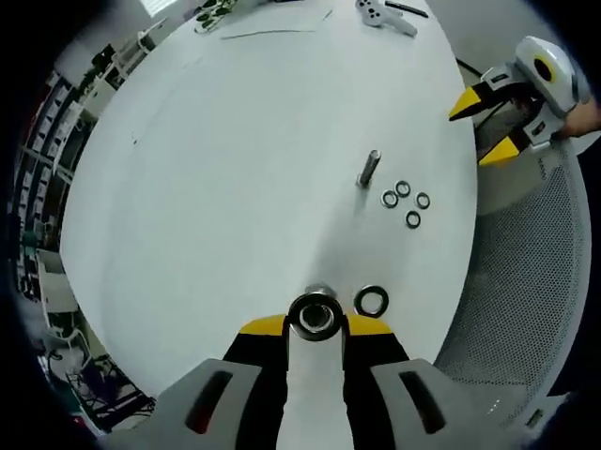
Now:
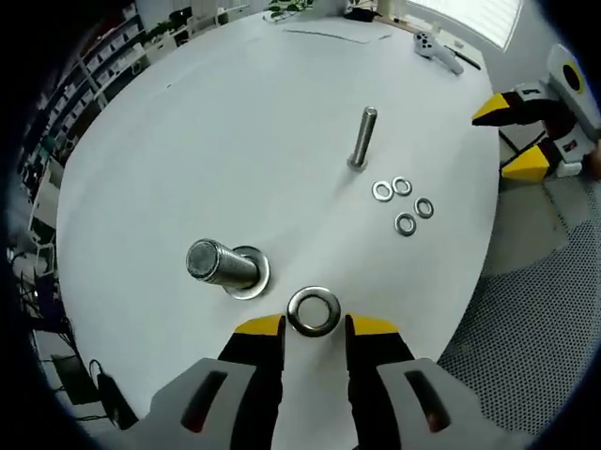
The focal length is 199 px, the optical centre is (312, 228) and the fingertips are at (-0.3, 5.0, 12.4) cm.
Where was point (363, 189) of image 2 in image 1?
[374, 202]
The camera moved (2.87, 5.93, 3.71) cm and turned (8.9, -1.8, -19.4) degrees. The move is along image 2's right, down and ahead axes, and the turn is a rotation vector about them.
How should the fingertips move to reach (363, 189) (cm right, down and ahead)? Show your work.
In image 1: (374, 202)
Lens distortion: small
With the camera's turn undone = (374, 202) rotated by (-8.9, 1.8, 19.4) degrees = (381, 256)
Shift in y = 256 − 189 = 67 px
Pixels from centre = 256 − 228 = 28 px
Depth = (focal length × move down − pixels from centre × move ahead) ÷ shift = (199 × 5.93 − 28 × 3.71) ÷ 67 = (1180.07 − 103.88) ÷ 67 = 1076.19 ÷ 67 = 16.1 cm
Right of the camera ≈ 4.3 cm
Down from the camera ≈ -3.2 cm
Offset = (right, down, depth) − fingertips = (4.3, -3.2, 16.1) − (-0.3, 5.0, 12.4) = (4.6, -8.2, 3.7) cm
Between the fingers? no
